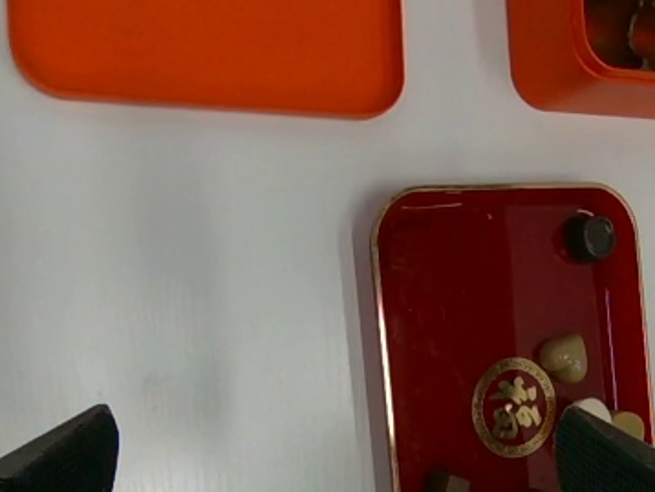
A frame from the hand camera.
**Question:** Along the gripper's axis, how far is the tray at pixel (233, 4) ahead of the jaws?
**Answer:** about 261 millimetres

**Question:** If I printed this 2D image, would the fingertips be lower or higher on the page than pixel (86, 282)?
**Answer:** lower

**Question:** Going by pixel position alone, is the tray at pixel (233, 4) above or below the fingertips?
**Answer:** above

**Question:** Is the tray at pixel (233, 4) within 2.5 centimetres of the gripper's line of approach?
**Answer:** no

